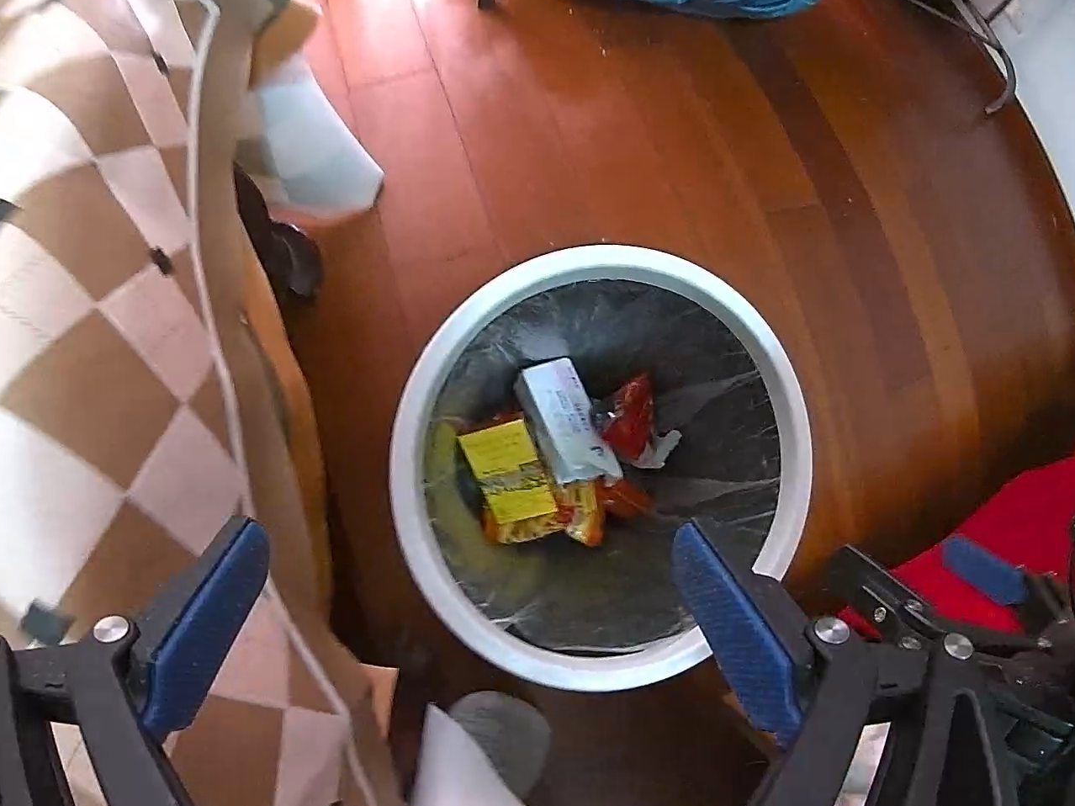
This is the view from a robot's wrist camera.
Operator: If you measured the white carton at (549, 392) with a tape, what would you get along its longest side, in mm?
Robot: 102 millimeters or so.
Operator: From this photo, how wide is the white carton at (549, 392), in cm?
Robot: 4.8 centimeters wide.
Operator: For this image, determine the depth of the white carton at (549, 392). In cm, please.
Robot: 41.5 centimeters or so.
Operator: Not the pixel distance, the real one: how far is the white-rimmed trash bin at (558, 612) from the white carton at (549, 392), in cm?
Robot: roughly 17.7 centimeters
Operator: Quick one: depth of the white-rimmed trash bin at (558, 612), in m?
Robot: Roughly 0.305 meters.
